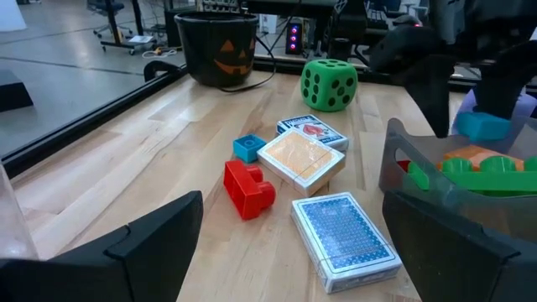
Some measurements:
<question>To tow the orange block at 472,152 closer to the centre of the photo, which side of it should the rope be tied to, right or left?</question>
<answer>left</answer>
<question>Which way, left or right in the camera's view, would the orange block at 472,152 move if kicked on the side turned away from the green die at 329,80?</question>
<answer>left</answer>
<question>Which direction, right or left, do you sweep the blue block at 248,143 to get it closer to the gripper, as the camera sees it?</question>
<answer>right</answer>
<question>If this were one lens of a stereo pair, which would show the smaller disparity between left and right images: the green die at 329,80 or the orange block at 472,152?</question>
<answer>the green die</answer>
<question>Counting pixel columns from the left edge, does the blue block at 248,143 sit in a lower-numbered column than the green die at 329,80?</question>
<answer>yes</answer>
